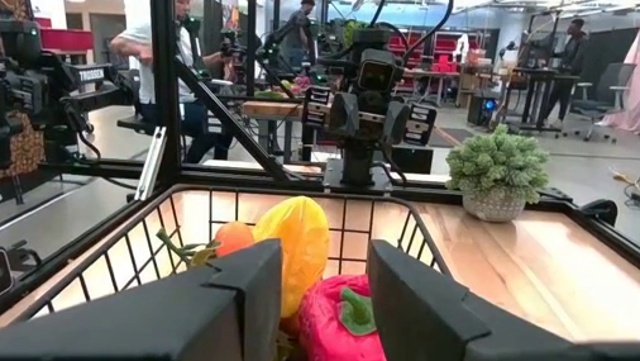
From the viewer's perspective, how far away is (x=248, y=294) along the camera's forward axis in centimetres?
6.6

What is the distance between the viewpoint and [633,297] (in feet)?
1.58

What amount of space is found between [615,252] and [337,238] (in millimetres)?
403

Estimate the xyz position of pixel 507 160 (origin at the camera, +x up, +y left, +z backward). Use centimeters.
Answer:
(3.1, -29.3, -65.0)

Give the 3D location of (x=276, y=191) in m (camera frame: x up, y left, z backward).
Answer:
(-0.022, 0.084, -0.763)

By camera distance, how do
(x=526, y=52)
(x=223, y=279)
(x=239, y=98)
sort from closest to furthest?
(x=223, y=279), (x=239, y=98), (x=526, y=52)

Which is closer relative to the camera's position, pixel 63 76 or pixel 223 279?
pixel 223 279

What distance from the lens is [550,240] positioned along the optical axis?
0.63 m

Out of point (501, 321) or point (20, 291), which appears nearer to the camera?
point (501, 321)

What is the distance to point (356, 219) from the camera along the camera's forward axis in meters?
0.66

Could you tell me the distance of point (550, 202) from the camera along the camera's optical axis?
0.77 m

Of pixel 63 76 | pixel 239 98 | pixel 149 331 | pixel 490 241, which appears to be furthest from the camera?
pixel 239 98

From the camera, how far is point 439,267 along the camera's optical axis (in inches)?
10.44

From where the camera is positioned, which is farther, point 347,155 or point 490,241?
point 347,155

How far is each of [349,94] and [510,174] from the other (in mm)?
281

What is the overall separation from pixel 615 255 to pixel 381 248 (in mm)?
644

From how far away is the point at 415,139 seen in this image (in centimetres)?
67.2

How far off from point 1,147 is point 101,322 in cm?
82.6

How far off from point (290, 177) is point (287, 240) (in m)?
0.49

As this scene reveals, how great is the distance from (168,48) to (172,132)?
163 millimetres

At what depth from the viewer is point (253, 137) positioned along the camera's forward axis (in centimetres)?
79.1

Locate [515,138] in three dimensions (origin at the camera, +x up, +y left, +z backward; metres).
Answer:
(0.067, -0.316, -0.673)

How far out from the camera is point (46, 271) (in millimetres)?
464
